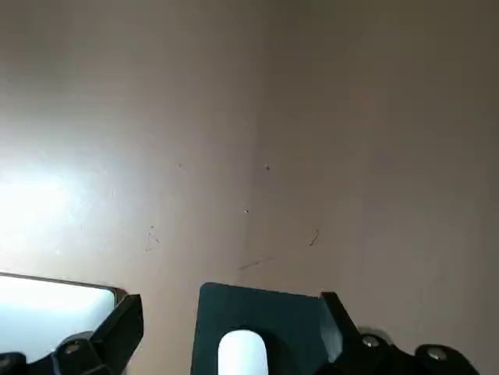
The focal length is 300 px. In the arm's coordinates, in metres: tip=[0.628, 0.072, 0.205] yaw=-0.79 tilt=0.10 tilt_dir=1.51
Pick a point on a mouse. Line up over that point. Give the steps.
Mouse: at (244, 347)
Spot straight below the gripper: (255, 228)
Offset right in the picture ≈ -0.011 m
Offset up in the picture ≈ -0.131 m
Picture right, in the arm's axes = (cos(yaw), sin(yaw)) = (cos(-0.79), sin(-0.79)) = (0.704, -0.710)
Picture up, in the arm's axes = (-sin(yaw), cos(yaw)) = (0.710, 0.704)
Move = offset right × picture right + offset up × picture up = -0.011 × (0.704, -0.710) + (-0.131) × (0.710, 0.704) = (-0.101, -0.084) m
Goal = tip + move = (0.628, 0.072) + (-0.101, -0.084) = (0.527, -0.012) m
Length of the move = √((-0.101)² + (-0.084)²) = 0.131 m
Lined up before moving (within 0.02 m)? 0.131 ≥ 0.02, so no
